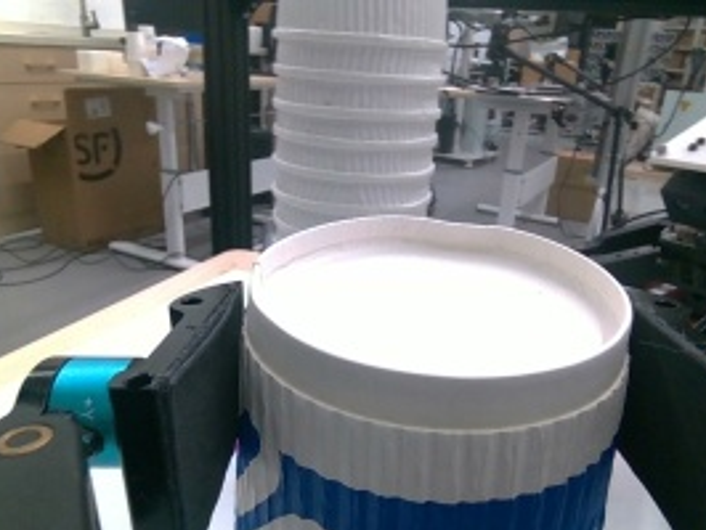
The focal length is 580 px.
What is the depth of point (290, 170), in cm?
26.2
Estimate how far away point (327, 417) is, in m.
0.075
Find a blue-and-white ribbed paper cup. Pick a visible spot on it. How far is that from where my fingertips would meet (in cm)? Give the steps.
Where the fingertips would meet: pixel (418, 355), depth ≈ 11.4 cm
Blue-and-white ribbed paper cup: pixel (436, 329), depth ≈ 8.6 cm
Forward = object depth - fingertip depth = 8.6 - 11.4 = -2.8 cm
Right of the fingertips ≈ 0.0 cm
Down from the fingertips ≈ -0.6 cm
Total distance = √(forward² + right² + down²) = √((-2.8)² + 0.0² + (-0.6)²) = 2.9 cm
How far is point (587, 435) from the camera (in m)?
0.079
